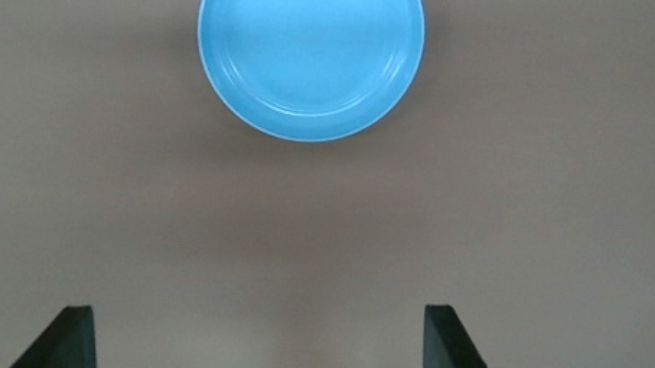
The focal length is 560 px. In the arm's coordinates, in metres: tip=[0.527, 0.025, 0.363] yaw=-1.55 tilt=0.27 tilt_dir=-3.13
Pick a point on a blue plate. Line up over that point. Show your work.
Blue plate: pixel (309, 29)
Where the gripper would land: (283, 32)
Offset right in the image ≈ 0.023 m
Offset up in the image ≈ 0.002 m
Image right, in the arm's axes = (cos(yaw), sin(yaw)) = (cos(-1.55), sin(-1.55)) = (0.021, -1.000)
Image up, in the arm's axes = (-sin(yaw), cos(yaw)) = (1.000, 0.021)
Move = offset right * image right + offset up * image up = 0.023 * (0.021, -1.000) + 0.002 * (1.000, 0.021) = (0.002, -0.023) m
Goal = tip + move = (0.527, 0.025) + (0.002, -0.023) = (0.529, 0.002) m
Distance to move = sqrt(0.002^2 + (-0.023)^2) = 0.023 m
Lined up before the move (within 0.02 m)? 0.023 >= 0.02, so no
